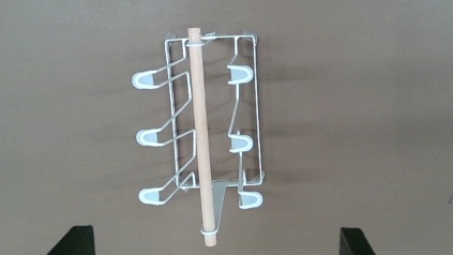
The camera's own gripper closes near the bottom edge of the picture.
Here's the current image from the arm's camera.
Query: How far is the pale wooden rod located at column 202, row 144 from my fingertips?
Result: Around 29.5 centimeters.
